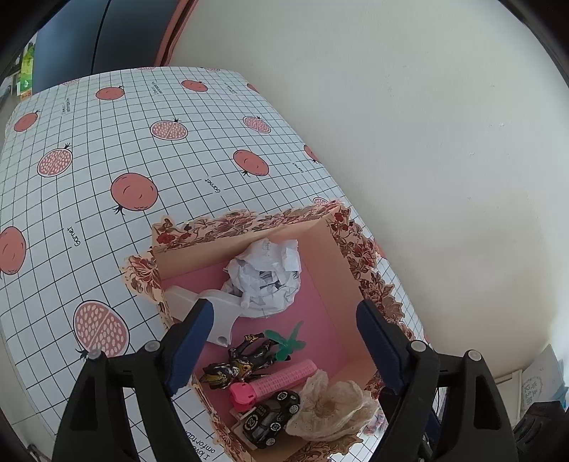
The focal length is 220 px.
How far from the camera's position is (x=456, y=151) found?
0.337 m

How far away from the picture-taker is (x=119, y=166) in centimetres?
23.7

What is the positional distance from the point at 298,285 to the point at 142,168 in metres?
0.273

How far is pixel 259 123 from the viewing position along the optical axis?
45.6cm

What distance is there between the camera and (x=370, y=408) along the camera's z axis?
0.149m

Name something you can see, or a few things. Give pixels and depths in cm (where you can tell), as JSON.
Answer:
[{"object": "black toy motorbike", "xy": [242, 362], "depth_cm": 20.2}, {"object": "green plastic palm", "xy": [286, 341], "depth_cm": 24.6}, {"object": "cream lace cloth", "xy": [330, 405]}, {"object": "black toy car", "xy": [271, 416], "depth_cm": 16.3}, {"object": "pink comb", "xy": [274, 383], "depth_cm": 20.3}]

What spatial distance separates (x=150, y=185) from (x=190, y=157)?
0.088m

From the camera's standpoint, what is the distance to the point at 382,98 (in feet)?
1.292

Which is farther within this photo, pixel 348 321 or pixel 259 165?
pixel 259 165

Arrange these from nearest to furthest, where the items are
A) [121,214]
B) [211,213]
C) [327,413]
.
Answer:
[327,413]
[121,214]
[211,213]

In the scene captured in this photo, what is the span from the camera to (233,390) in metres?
0.182

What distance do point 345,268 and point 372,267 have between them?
4.1cm

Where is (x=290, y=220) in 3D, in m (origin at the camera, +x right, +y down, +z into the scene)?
(0.008, -0.028, 0.243)

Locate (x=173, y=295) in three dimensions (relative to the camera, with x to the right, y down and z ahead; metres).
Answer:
(-0.110, 0.050, 0.195)

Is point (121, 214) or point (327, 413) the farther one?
point (121, 214)

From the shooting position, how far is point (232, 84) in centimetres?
48.9

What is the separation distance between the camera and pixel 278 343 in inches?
9.35

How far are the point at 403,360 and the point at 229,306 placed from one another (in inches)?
6.62
